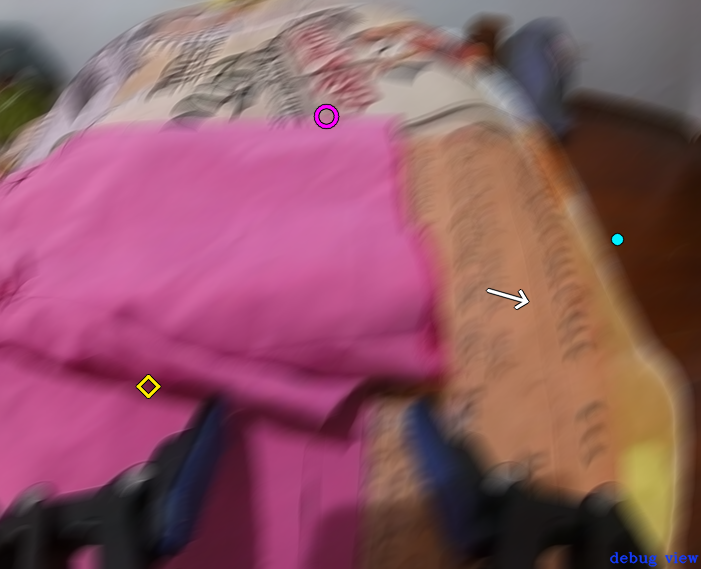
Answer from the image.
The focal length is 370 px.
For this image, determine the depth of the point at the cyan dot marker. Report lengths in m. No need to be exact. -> 0.88 m
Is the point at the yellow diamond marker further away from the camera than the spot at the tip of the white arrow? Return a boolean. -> false
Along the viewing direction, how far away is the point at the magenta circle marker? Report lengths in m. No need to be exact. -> 0.26 m
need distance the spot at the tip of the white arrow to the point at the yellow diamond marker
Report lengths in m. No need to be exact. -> 0.16 m
